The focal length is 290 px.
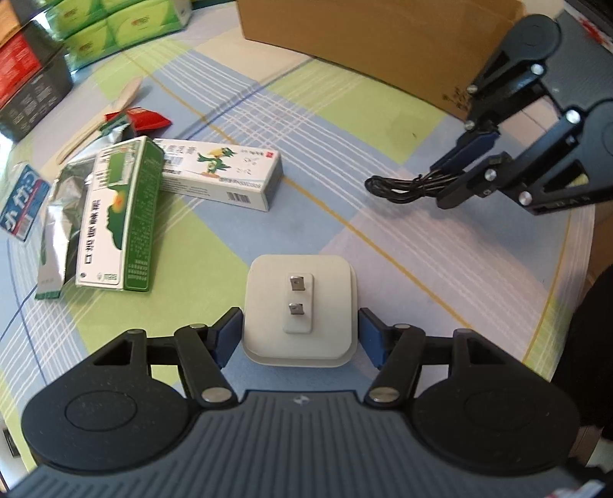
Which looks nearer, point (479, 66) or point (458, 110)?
point (479, 66)

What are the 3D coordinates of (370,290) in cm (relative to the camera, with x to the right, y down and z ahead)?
(4.6, 3.0, 18.4)

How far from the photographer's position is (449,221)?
0.201m

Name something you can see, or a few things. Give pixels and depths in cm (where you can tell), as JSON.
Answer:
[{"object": "red sachet", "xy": [147, 116], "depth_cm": 24.1}, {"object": "blue-and-white card", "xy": [23, 199]}, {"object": "green bird", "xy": [218, 172], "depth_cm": 20.0}, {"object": "large cardboard box", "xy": [383, 38], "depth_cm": 22.2}, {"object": "green medicine box", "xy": [118, 218], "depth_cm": 17.0}, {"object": "pale wooden spoon", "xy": [100, 120]}]

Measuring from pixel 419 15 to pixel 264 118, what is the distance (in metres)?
0.180

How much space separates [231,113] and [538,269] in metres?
0.321

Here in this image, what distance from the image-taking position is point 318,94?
0.879 ft

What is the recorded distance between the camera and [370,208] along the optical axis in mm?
209

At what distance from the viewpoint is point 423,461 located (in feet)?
0.122

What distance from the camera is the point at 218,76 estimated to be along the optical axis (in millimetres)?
291

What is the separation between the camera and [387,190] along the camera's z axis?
0.583ft

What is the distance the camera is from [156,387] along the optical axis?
56 millimetres

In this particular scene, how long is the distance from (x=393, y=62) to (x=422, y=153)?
10.8cm

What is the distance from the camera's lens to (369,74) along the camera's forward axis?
27.5 centimetres

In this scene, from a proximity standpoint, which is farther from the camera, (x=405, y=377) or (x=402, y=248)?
(x=402, y=248)

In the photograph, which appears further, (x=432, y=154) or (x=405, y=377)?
(x=432, y=154)

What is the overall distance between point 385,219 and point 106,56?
579 millimetres

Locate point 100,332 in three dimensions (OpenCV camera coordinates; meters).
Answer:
(-0.159, 0.070, 0.177)
